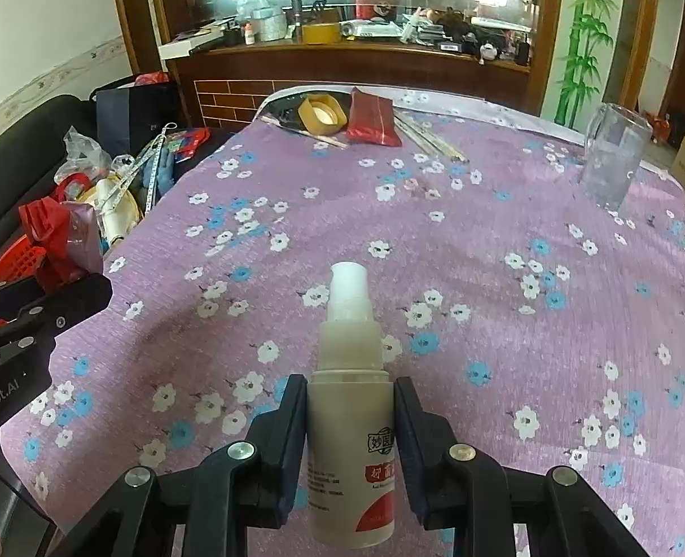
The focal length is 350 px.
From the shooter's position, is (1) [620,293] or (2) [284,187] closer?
(1) [620,293]

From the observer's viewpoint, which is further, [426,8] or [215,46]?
[215,46]

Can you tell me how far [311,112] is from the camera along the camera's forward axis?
49.6 centimetres

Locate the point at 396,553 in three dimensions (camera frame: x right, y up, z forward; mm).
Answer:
(34, -174, 168)

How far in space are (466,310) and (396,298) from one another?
0.064 metres

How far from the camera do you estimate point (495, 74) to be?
0.677 meters

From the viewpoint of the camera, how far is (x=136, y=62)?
105.8 cm

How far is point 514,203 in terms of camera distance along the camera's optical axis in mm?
400

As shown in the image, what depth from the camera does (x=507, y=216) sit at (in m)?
0.382

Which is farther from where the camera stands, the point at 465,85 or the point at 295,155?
the point at 465,85

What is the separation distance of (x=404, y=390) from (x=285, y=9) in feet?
3.777

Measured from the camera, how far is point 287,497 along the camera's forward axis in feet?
0.232

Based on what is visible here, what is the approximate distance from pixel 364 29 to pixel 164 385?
3.104 ft

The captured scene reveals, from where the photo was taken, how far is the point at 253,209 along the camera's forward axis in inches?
15.85

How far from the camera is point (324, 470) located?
9.7 cm

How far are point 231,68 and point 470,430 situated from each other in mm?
1145

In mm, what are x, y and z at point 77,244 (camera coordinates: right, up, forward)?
(-115, 16, 118)
